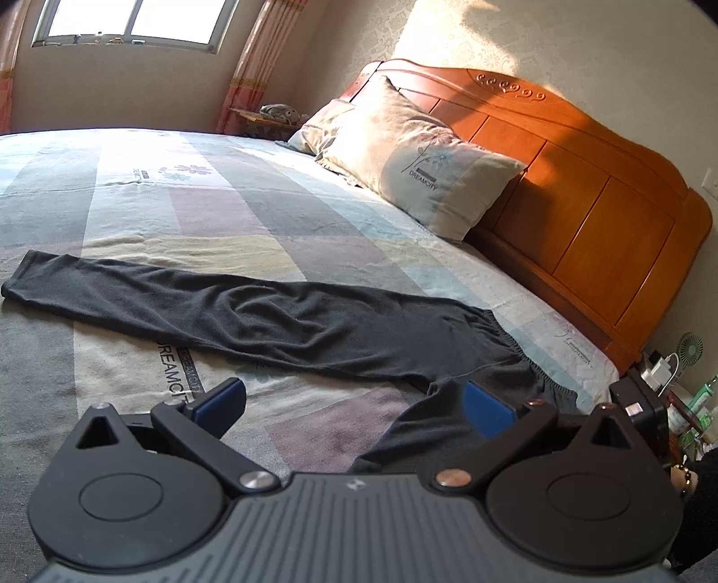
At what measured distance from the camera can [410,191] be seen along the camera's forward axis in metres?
1.01

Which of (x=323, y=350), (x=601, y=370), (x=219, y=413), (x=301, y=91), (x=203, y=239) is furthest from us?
(x=301, y=91)

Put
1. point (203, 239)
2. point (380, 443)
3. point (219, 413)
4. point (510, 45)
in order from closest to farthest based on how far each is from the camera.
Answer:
1. point (219, 413)
2. point (380, 443)
3. point (203, 239)
4. point (510, 45)

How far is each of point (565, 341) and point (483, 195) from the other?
0.50 m

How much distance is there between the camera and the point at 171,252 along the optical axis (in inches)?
17.53

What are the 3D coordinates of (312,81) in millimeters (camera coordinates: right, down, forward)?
(-315, -1600, 2008)

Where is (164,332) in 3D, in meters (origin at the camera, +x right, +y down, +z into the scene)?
(-0.202, 0.029, 0.313)

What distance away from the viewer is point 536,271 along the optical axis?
921mm

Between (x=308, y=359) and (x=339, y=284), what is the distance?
0.566 feet

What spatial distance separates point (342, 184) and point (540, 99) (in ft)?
2.73

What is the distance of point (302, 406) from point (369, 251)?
43.7cm

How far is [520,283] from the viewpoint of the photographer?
3.194ft

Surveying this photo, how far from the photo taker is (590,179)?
81.3cm

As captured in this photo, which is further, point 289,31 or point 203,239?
point 289,31

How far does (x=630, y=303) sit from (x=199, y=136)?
66.54 inches

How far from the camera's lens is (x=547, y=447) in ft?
0.27

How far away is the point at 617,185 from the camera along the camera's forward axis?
0.75 metres

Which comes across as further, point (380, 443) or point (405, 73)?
point (405, 73)

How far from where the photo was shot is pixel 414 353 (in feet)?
1.51

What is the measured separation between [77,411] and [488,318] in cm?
66.4

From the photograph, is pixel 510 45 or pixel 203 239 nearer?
pixel 203 239

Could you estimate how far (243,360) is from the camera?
0.35 meters

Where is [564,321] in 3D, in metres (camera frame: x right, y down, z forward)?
(0.609, 0.050, 0.845)
